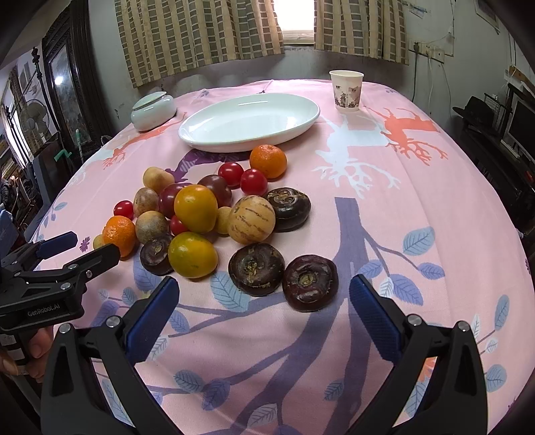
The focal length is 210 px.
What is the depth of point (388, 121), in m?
0.31
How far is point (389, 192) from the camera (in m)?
0.20
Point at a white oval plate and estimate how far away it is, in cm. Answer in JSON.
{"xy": [242, 122], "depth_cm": 36.4}
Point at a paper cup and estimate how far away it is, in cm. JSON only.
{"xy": [346, 82], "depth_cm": 31.0}
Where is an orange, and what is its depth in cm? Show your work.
Location: (268, 159)
Edge pixels: (253, 149), (284, 171)
Apparent span = √((284 - 253)² + (171 - 149)²) = 38 px
True span ≈ 4.5 cm
Distance = focal length · true span / apparent span = 210 · 4.5 / 38 = 24.9 cm
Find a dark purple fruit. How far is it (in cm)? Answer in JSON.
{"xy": [311, 277], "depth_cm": 13.6}
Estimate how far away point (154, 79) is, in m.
0.82
